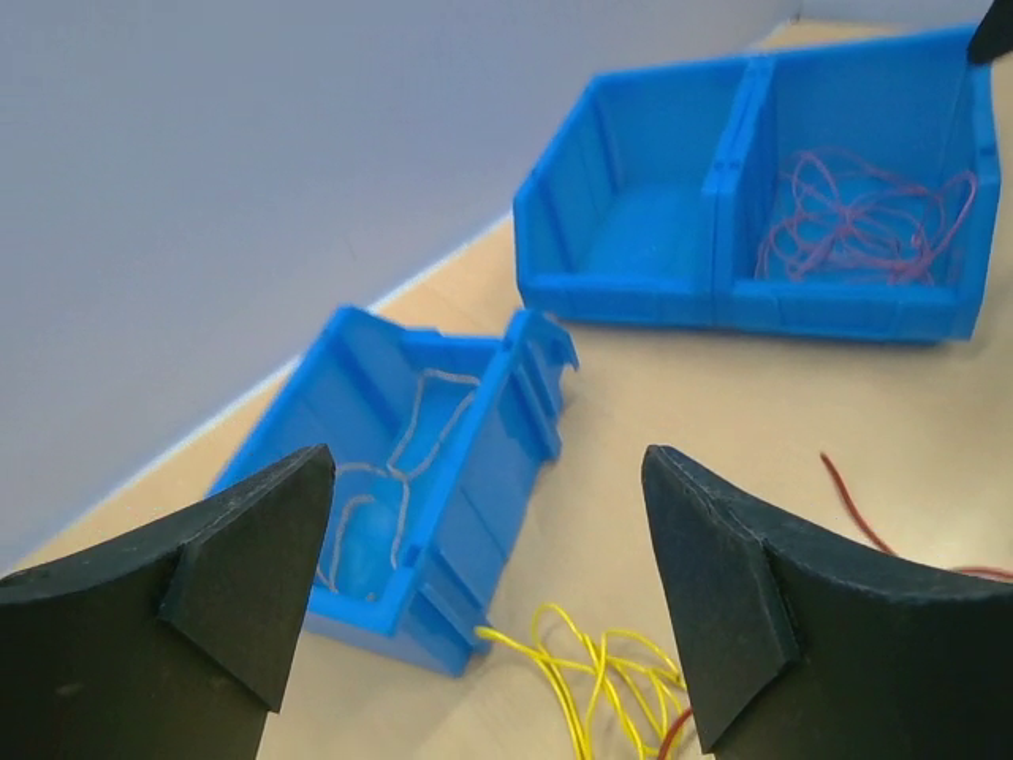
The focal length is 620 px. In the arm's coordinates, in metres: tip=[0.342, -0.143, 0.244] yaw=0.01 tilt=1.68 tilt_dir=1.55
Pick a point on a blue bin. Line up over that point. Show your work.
Blue bin: at (388, 407)
Going straight down, the gripper lands at: (638, 734)
Offset right in the picture ≈ -0.154 m
Offset up in the picture ≈ 0.236 m
Picture right, in the arm's axes = (cos(yaw), sin(yaw)) = (cos(0.01), sin(0.01)) = (1.000, 0.010)
Picture up, in the arm's axes = (-sin(yaw), cos(yaw)) = (-0.010, 1.000)
Move = offset right × picture right + offset up × picture up = -0.154 × (1.000, 0.010) + 0.236 × (-0.010, 1.000) = (-0.156, 0.234) m
New position = tip + move = (0.342, -0.143) + (-0.156, 0.234) = (0.186, 0.091) m
Distance to move = √((-0.156)² + 0.234²) = 0.281 m
Lined up before the move (within 0.02 m)? 0.281 ≥ 0.02, so no
